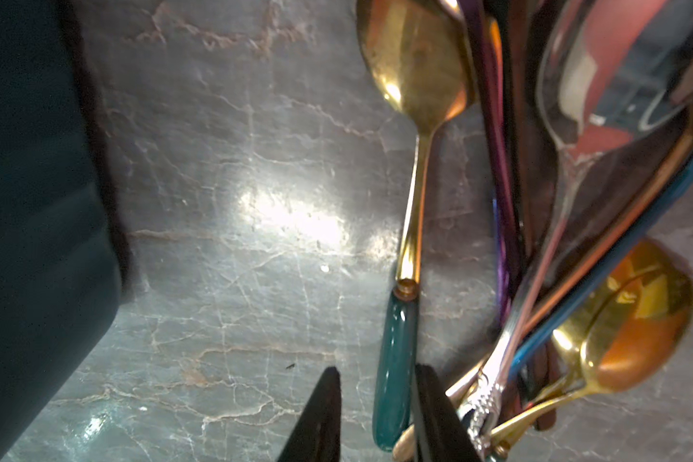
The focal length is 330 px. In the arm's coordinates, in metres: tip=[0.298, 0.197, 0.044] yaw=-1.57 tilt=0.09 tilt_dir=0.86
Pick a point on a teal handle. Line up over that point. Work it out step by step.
Teal handle: at (396, 368)
Spot straight below the gripper: (383, 319)
Error right in the picture ≈ 0.006 m
Error up in the picture ≈ -0.019 m
Picture right, in the arm's axes = (cos(yaw), sin(yaw)) = (cos(-1.57), sin(-1.57)) = (0.001, -1.000)
Picture up, in the arm's axes = (-sin(yaw), cos(yaw)) = (1.000, 0.001)
Move = error right · picture right + error up · picture up = 0.006 · (0.001, -1.000) + (-0.019) · (1.000, 0.001) = (-0.019, -0.006) m
New position = tip + move = (0.298, 0.197) + (-0.019, -0.006) = (0.279, 0.191) m
Distance to move = √((-0.019)² + (-0.006)²) = 0.01992 m
Lined up already (within 0.02 m)? 0.01992 < 0.02, so yes
